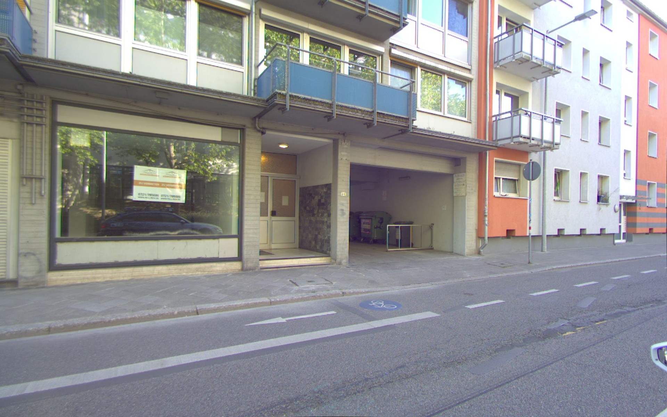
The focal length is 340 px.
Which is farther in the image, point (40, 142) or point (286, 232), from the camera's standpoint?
point (286, 232)

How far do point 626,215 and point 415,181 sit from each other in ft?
44.6

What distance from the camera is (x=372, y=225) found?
1534 cm

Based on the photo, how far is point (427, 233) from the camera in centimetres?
1380

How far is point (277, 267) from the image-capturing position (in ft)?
27.8

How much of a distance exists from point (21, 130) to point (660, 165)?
2927 centimetres

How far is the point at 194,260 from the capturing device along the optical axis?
7.71 metres

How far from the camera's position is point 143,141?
8.03m

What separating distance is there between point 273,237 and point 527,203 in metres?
10.2

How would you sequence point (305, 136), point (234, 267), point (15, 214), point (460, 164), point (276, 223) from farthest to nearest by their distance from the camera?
point (460, 164), point (276, 223), point (305, 136), point (234, 267), point (15, 214)

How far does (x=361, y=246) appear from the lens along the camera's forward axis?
1299cm

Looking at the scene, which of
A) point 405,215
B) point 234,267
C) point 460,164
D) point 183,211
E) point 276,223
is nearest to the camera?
point 234,267

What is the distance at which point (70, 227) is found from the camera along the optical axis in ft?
35.0

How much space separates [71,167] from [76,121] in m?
5.17

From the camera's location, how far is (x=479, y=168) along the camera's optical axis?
1231cm

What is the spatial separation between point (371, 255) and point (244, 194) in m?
4.55

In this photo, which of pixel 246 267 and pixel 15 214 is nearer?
pixel 15 214

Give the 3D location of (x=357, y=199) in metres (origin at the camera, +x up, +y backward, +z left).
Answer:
(0.59, -18.10, -1.16)

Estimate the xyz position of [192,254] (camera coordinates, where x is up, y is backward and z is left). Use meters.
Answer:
(-0.93, -7.70, 3.24)

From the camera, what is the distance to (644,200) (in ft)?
66.6

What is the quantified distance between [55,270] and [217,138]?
3979mm

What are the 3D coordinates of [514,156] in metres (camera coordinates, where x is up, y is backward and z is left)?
(2.02, -13.27, -6.91)

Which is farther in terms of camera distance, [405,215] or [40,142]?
[405,215]
